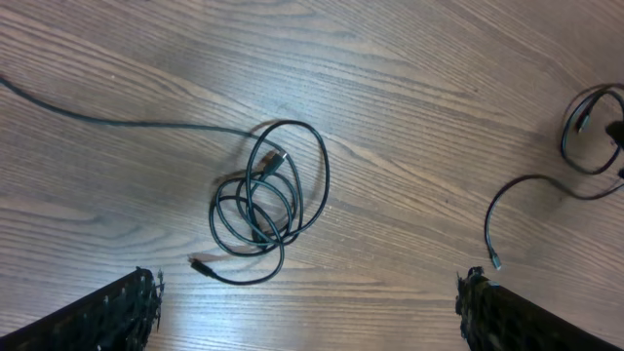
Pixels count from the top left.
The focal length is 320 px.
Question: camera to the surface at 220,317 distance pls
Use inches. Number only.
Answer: 15.1

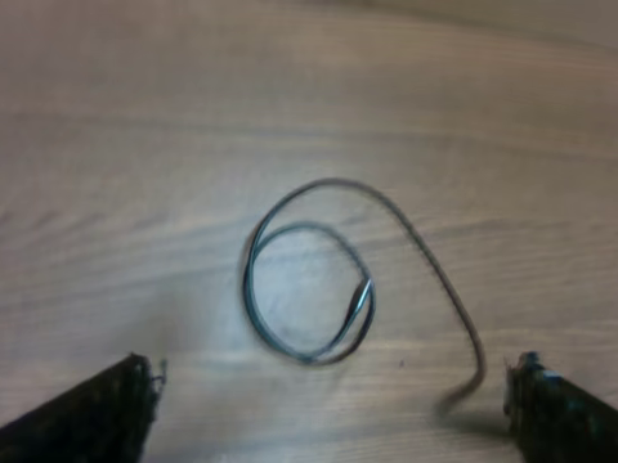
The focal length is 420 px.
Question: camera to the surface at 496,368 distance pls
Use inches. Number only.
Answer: 16.2

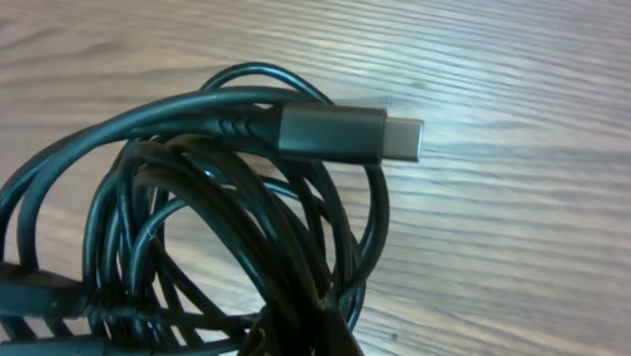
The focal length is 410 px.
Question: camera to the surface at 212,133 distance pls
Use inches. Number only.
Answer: 4.3

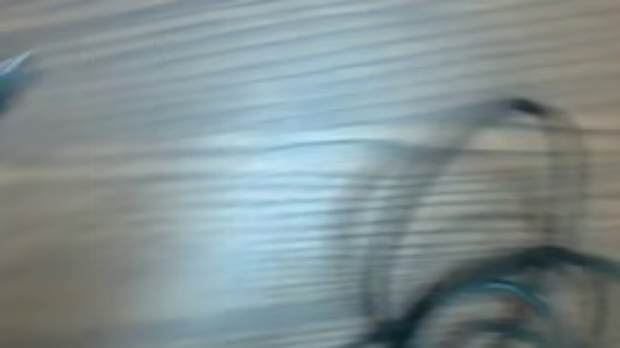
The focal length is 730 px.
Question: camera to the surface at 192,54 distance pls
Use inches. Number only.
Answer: 12.2

